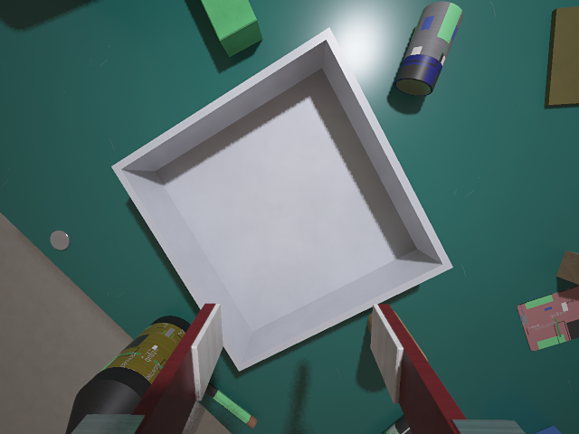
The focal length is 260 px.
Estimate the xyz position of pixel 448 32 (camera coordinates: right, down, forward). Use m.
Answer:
(0.127, -0.148, 0.211)

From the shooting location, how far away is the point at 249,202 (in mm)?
269

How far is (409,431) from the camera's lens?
275 mm

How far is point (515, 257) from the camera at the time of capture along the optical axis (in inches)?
10.36

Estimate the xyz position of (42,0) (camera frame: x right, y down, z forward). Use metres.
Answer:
(-0.240, -0.211, 0.257)

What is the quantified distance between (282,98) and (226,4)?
3.34 inches

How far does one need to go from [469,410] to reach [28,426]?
2091 millimetres

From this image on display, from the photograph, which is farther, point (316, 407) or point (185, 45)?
point (316, 407)

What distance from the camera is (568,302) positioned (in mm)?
265

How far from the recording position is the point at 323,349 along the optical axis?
0.289m

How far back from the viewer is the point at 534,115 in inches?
9.63

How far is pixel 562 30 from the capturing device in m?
0.230

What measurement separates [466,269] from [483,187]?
0.084 m

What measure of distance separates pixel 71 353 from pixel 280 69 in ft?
5.655

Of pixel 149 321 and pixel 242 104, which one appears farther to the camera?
pixel 149 321

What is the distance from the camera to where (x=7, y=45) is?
0.265 meters

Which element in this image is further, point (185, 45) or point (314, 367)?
point (314, 367)
